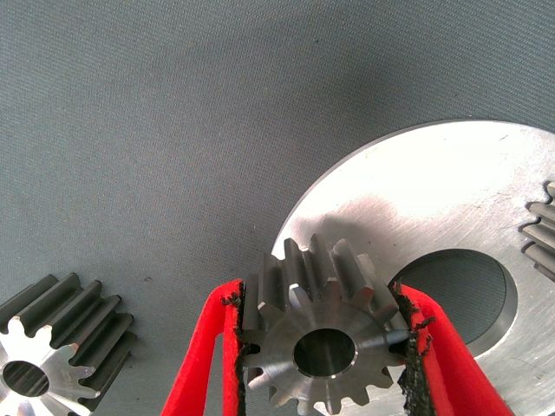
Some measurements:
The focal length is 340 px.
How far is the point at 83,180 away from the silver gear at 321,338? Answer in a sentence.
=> The actual distance between the point at 83,180 and the silver gear at 321,338 is close to 4.0 inches.
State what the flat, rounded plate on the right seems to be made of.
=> It seems to be made of metal.
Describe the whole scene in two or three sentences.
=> A red gripper with dark, rough pads holds a toothed gear with a round central hole above a dark grey surface. Another gear sits at the lower left, and a flat, rounded plate with a large hole lies at the right. More gear teeth are partly visible at the right edge.
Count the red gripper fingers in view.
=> Two red fingers.
